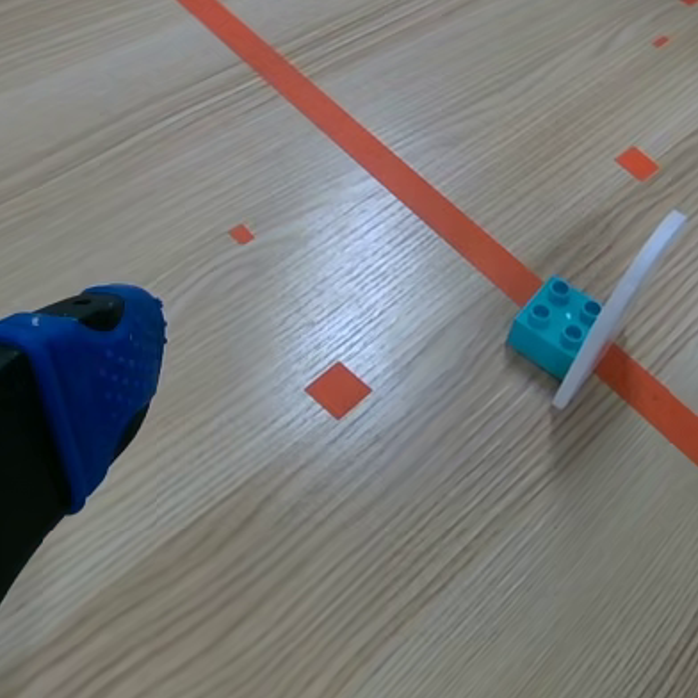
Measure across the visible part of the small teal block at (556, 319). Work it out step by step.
True size ≈ 3.6 cm
Edge pixels: (531, 360), (576, 289)
Size in the image = sqrt((576 - 531)^2 + (360 - 289)^2) = 84 px
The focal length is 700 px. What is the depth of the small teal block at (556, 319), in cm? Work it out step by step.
Distance from the camera = focal length * true size / size in the image = 700 * 3.6 / 84 = 30.0 cm
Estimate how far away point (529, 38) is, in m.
0.435
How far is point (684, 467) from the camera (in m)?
0.286
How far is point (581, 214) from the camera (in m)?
0.357
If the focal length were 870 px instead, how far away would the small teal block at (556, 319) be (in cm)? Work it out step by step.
Distance from the camera = focal length * true size / size in the image = 870 * 3.6 / 84 = 37.3 cm
